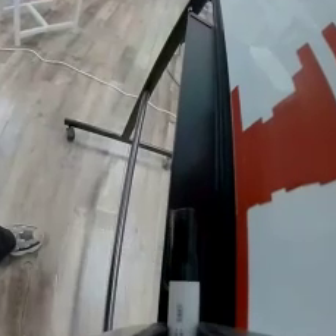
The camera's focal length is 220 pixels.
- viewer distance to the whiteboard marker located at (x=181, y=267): 10.6 centimeters
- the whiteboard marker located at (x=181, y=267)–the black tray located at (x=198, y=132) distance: 10.8 centimeters
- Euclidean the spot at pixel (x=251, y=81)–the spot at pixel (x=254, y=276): 15.4 centimeters
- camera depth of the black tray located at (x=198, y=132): 17.7 centimeters
